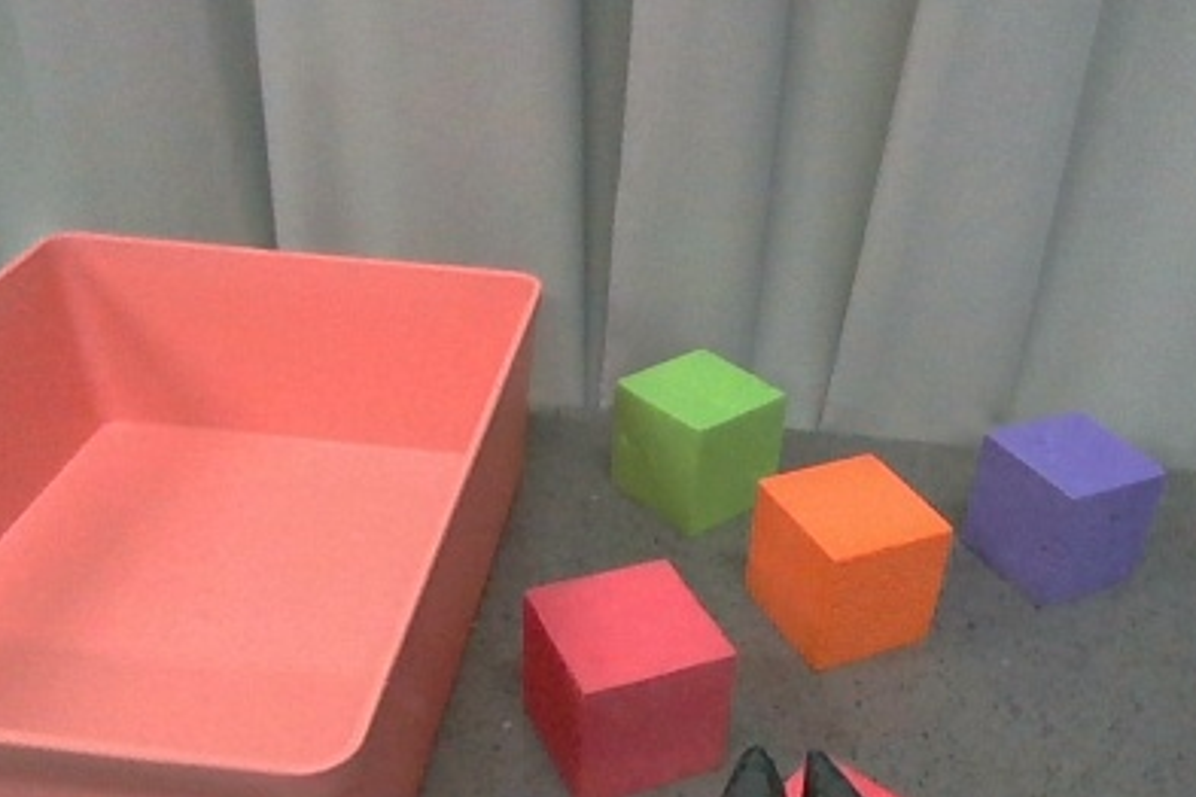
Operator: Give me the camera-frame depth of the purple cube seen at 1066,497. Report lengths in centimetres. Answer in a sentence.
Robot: Along the camera's viewing axis, the purple cube seen at 1066,497 is 52.8 centimetres out.
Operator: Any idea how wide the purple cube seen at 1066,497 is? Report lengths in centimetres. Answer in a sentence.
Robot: The physical width of the purple cube seen at 1066,497 comes out to 8.1 centimetres.
